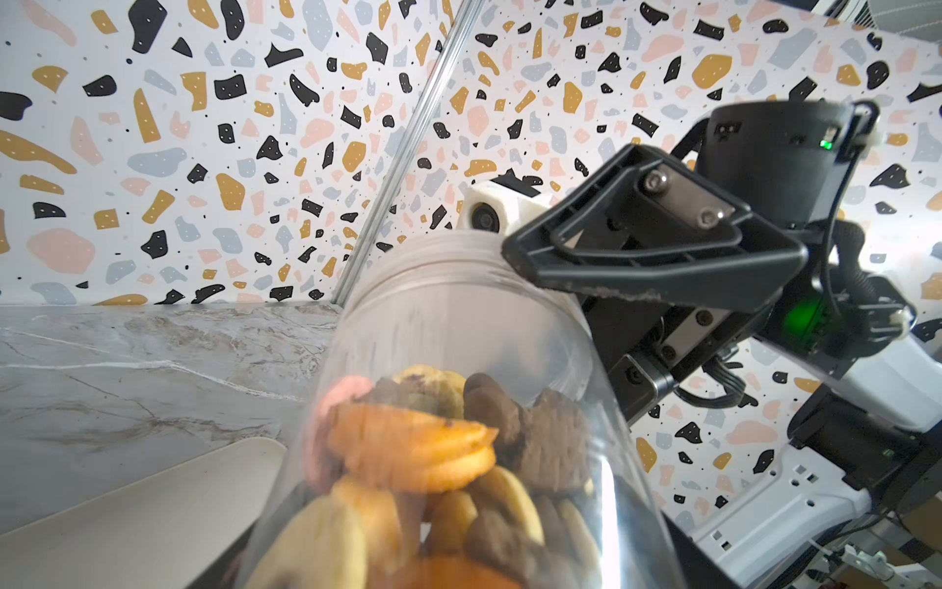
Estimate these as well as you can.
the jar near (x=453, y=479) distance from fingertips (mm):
46
